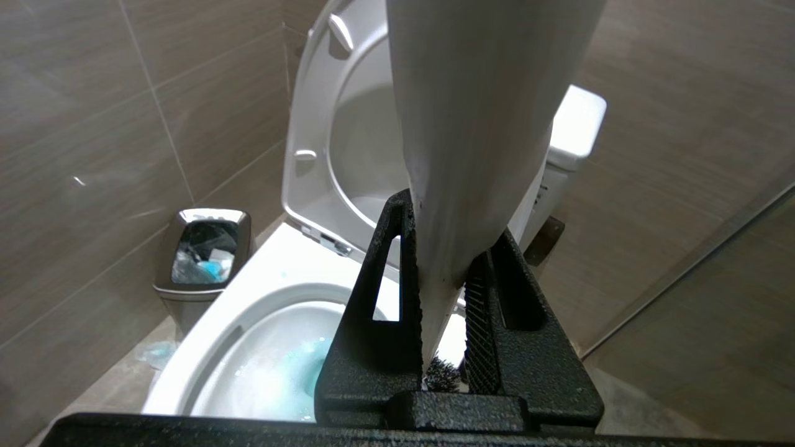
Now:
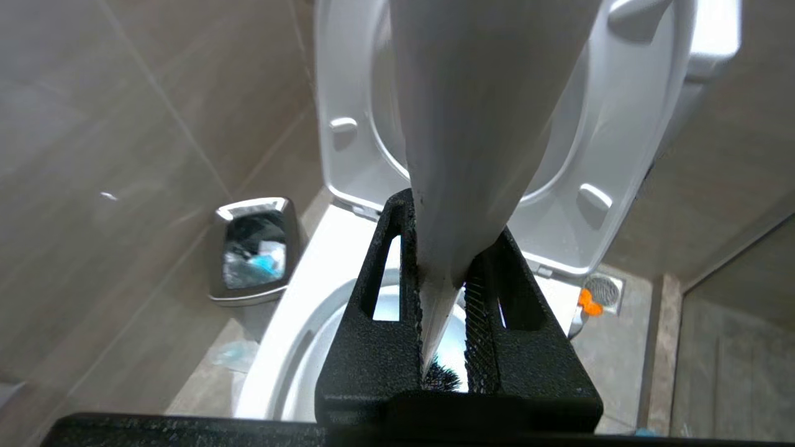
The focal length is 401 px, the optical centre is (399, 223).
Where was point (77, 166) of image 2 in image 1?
[64, 145]
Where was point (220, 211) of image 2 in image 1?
[182, 213]
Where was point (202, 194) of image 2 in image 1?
[169, 195]
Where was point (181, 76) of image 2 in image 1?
[176, 90]
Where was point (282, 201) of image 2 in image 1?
[240, 214]
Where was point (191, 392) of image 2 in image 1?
[108, 384]
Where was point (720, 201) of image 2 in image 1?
[610, 279]
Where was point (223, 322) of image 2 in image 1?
[158, 321]
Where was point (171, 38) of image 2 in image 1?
[176, 59]
